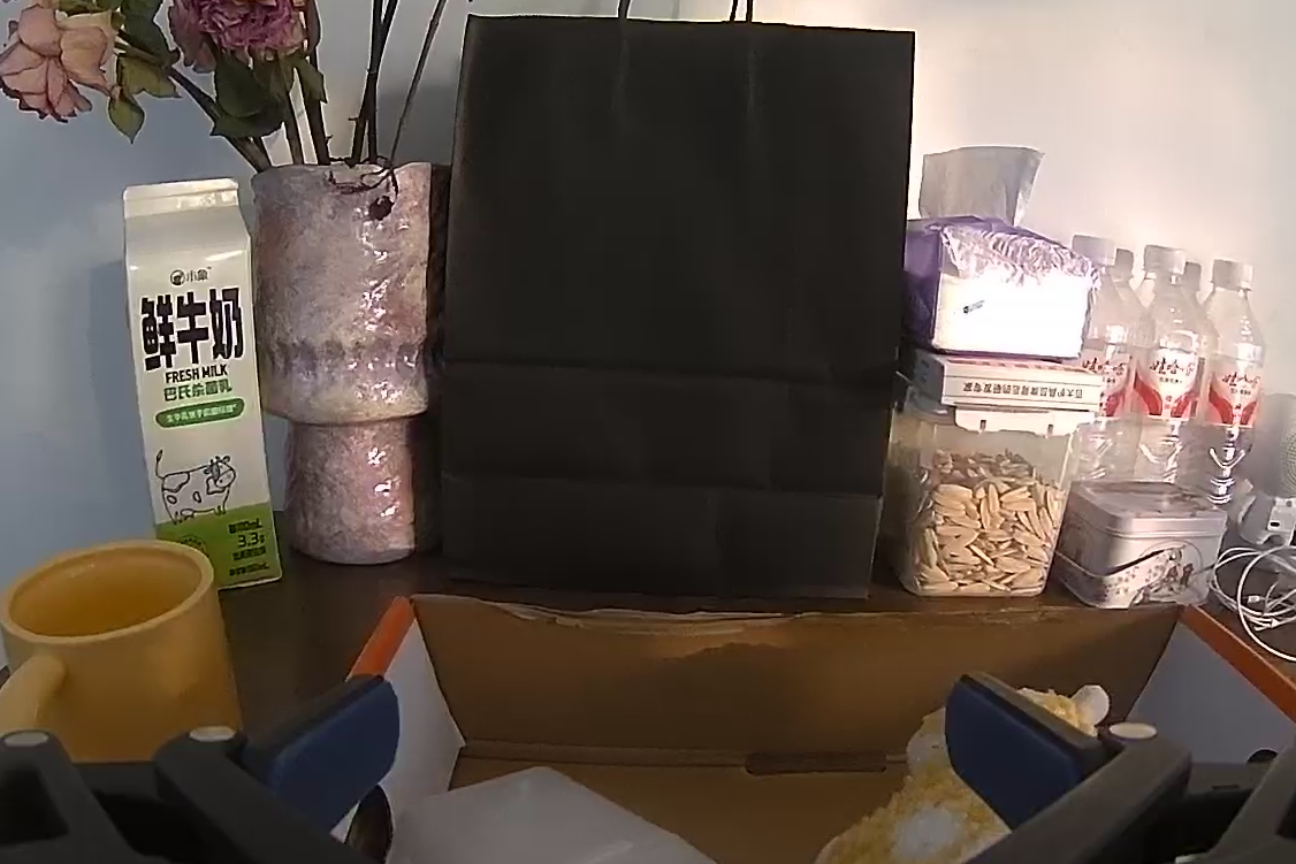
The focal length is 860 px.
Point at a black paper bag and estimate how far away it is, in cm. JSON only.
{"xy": [680, 301], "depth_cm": 46.1}
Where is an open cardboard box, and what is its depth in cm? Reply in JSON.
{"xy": [795, 681], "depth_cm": 32.4}
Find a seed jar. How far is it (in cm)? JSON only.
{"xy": [980, 509], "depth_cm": 48.3}
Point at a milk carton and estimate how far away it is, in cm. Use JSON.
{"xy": [200, 382], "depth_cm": 41.6}
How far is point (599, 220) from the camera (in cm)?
45.3
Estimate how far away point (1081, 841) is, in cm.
7.1
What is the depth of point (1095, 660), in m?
0.328
